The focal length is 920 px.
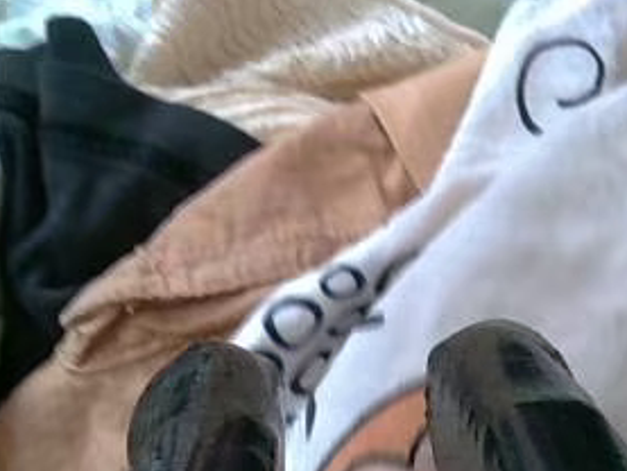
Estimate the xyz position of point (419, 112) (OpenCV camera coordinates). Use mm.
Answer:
(21, -24, 182)

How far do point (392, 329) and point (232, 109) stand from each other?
0.084 meters

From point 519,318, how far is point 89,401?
8.8cm

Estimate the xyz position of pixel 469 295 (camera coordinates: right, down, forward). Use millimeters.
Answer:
(23, 9, 135)

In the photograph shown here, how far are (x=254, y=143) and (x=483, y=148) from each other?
55 millimetres

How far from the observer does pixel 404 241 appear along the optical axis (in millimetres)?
147

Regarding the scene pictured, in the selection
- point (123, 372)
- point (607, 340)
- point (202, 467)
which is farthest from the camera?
point (123, 372)

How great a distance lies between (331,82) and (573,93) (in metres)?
0.064

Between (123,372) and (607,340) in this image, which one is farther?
(123,372)

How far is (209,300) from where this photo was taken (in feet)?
0.569

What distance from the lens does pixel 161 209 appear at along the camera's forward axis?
7.29 inches

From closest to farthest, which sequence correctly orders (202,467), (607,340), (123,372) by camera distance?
(202,467), (607,340), (123,372)

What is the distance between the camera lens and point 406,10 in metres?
0.215

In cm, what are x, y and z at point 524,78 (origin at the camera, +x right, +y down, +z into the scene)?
(3.6, -2.7, 16.1)

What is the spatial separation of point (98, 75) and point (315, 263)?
0.062m

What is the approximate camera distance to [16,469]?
0.585ft

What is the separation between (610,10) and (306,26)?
0.222 ft

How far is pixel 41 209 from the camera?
18.6 centimetres

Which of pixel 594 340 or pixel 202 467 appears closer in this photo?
pixel 202 467

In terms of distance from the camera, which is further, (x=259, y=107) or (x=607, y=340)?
(x=259, y=107)

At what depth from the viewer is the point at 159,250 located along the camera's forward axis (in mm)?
172

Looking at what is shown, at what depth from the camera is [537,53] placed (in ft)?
0.541

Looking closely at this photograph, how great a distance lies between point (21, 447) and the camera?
0.584 ft
